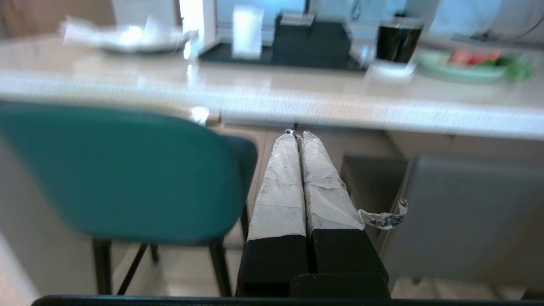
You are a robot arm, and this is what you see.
quick check: point <55, 120> or the teal stool at pixel <119, 174> closer to cam?

Point <55, 120>, I think.

Could you estimate how far point <207, 160> is from the camera in m?

Roughly 0.438 m from the viewpoint.

Now determine: point <296, 23> or point <71, 162>, which is farther from the camera?

Point <296, 23> lies farther out.

Let me know the depth of point <60, 256>. Give it in m.

0.821 m or so.

Which is nearest the camera out of point <145, 78> and point <379, 134>?

Point <145, 78> is closer to the camera.

